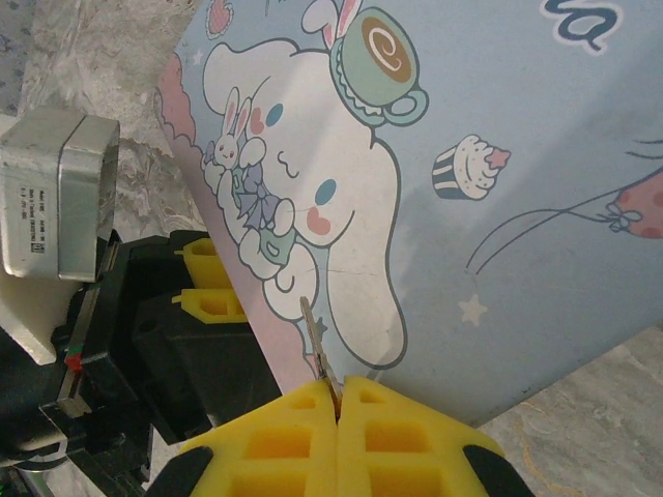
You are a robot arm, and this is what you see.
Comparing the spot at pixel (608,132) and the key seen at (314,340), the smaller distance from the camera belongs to the spot at pixel (608,132).
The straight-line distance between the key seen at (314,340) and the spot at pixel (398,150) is 0.052 m.
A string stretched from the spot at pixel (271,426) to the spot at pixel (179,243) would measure 0.125 m.
